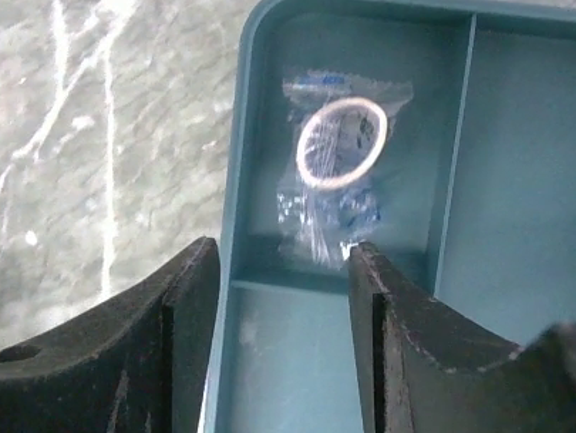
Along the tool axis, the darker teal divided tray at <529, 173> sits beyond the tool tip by 0.059m.
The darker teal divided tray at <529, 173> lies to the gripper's right.
